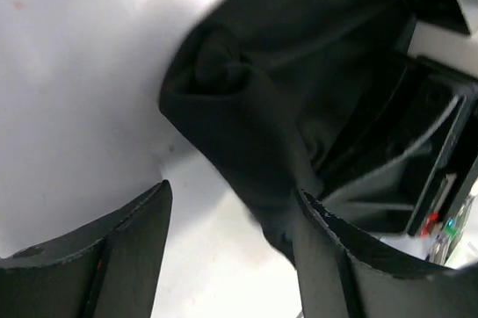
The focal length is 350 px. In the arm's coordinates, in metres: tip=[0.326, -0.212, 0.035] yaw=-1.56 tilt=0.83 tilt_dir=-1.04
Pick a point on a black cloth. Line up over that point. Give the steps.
Black cloth: at (265, 83)
Where the gripper would land: (194, 169)
Error right in the image: about 0.017 m
Error up in the image: about 0.046 m
Image right, in the arm's axes = (cos(yaw), sin(yaw)) = (cos(-1.56), sin(-1.56)) = (0.011, -1.000)
Image up, in the arm's axes = (-sin(yaw), cos(yaw)) = (1.000, 0.011)
Move = error right * image right + error up * image up = 0.017 * (0.011, -1.000) + 0.046 * (1.000, 0.011) = (0.046, -0.016) m
Goal = tip + move = (0.326, -0.212) + (0.046, -0.016) = (0.372, -0.228) m
Length of the move = sqrt(0.046^2 + (-0.016)^2) = 0.049 m
Lined up before moving (within 0.02 m)? 0.049 >= 0.02, so no
